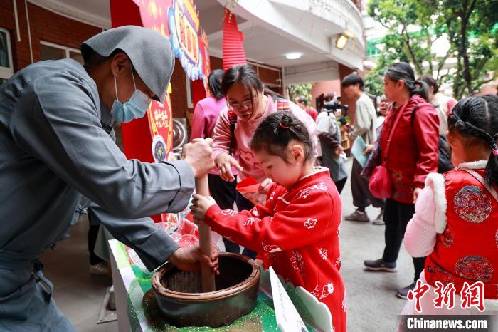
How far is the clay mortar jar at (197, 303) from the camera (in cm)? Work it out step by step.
Endpoints: (154, 301), (259, 280)
Physical span: about 30.6 cm
Span in pixels = sqrt((259 - 154)^2 + (301 - 280)^2) = 107 px
Focal length: about 350 px
Depth = focal length * physical span / span in pixels = 350 * 30.6 / 107 = 100.1 cm
